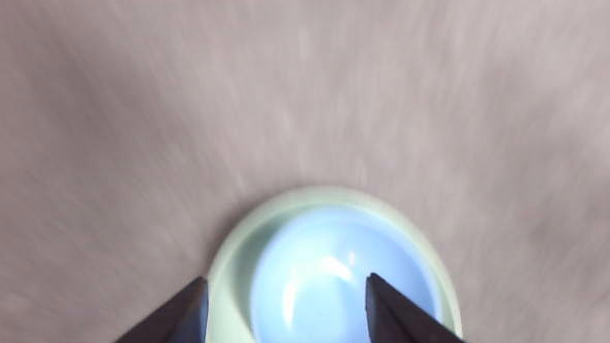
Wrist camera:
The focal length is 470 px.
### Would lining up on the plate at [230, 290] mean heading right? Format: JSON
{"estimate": false}

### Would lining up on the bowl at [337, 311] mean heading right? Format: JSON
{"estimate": true}

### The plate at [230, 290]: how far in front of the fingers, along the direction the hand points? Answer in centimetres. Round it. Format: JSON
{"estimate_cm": 20}

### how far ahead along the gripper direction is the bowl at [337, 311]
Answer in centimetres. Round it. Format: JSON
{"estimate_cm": 21}

